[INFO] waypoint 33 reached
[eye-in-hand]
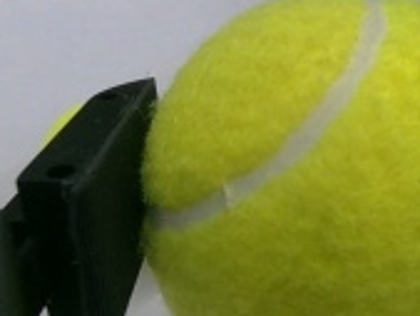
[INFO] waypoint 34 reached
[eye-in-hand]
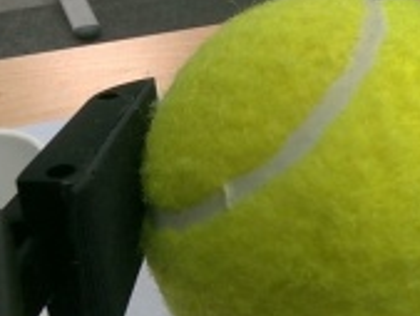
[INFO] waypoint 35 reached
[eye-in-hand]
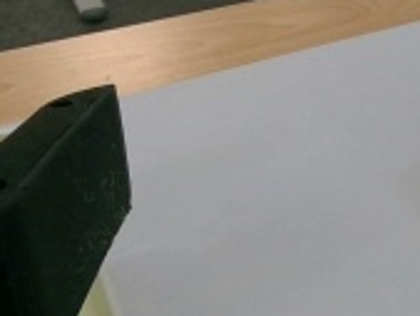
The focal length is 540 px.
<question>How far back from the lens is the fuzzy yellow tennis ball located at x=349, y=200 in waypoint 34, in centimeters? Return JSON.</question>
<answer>{"result_cm": 6.8}</answer>
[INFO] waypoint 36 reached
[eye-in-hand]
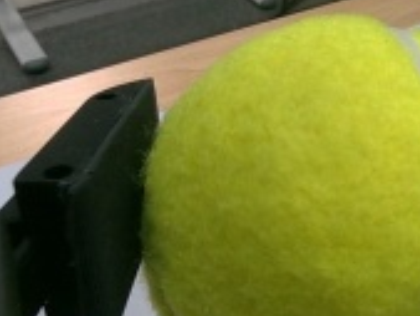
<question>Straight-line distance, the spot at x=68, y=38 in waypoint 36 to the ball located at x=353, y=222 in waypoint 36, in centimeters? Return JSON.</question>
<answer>{"result_cm": 178.1}</answer>
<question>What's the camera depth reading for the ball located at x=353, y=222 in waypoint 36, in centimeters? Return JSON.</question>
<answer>{"result_cm": 6.9}</answer>
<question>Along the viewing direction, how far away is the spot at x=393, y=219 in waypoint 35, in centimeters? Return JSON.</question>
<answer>{"result_cm": 30.7}</answer>
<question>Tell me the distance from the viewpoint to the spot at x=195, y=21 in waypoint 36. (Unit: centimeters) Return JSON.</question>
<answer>{"result_cm": 185.1}</answer>
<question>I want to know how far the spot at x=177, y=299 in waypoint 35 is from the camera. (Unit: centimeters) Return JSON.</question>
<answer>{"result_cm": 27.5}</answer>
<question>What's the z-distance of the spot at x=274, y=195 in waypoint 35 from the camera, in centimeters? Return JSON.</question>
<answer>{"result_cm": 31.9}</answer>
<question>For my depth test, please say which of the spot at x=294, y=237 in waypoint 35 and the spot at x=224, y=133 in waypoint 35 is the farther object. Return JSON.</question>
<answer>{"result": "spot at x=224, y=133 in waypoint 35"}</answer>
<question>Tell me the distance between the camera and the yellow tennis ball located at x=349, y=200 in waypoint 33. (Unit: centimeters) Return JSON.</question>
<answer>{"result_cm": 6.9}</answer>
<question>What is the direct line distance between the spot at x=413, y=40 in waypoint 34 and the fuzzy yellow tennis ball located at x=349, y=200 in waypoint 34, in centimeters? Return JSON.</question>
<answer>{"result_cm": 2.6}</answer>
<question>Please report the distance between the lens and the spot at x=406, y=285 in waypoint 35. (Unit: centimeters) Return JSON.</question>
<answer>{"result_cm": 27.8}</answer>
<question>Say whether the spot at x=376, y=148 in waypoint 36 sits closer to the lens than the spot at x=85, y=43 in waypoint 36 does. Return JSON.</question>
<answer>{"result": true}</answer>
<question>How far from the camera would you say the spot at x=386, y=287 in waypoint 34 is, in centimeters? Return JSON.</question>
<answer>{"result_cm": 6.8}</answer>
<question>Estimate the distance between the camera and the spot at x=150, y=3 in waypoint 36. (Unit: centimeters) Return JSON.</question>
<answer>{"result_cm": 193.4}</answer>
